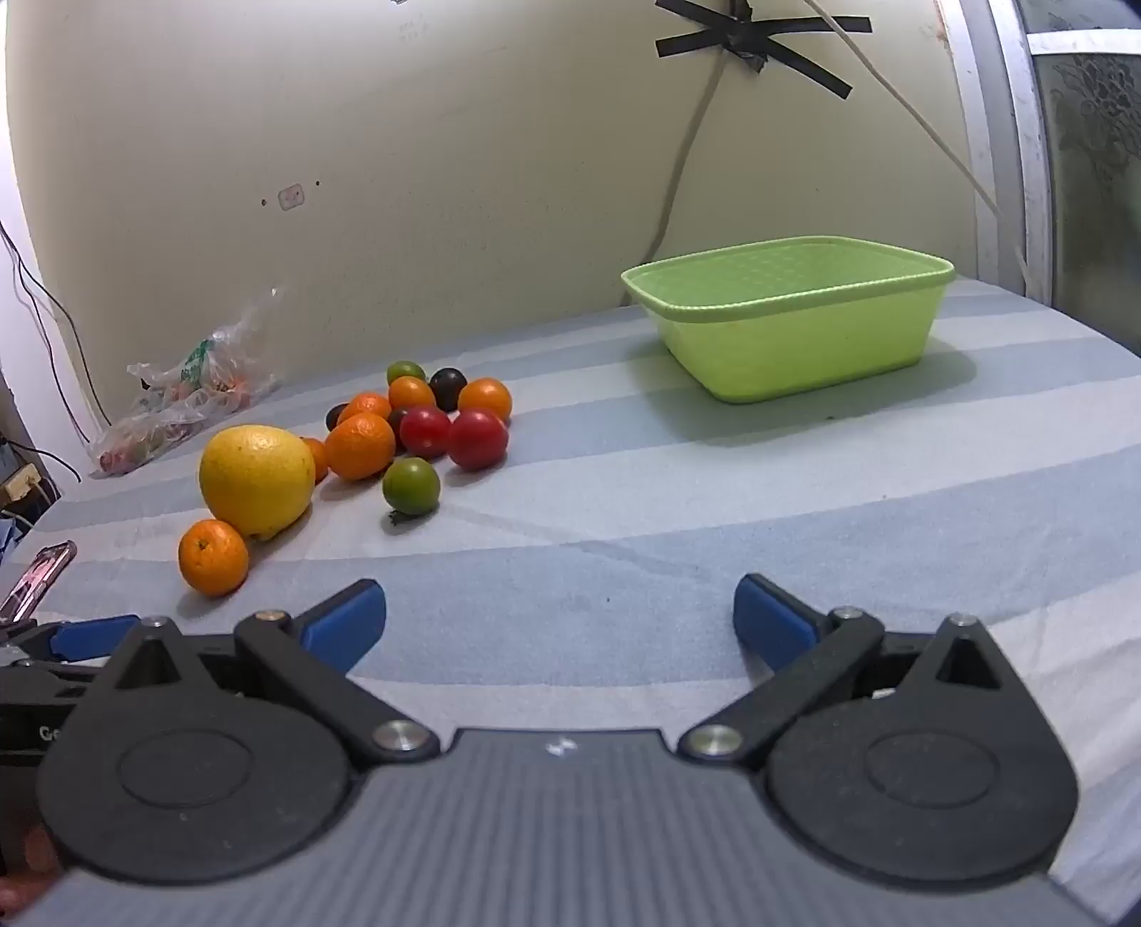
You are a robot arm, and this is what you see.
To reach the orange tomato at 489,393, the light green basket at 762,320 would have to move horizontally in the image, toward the left.
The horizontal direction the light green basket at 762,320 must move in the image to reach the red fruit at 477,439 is left.
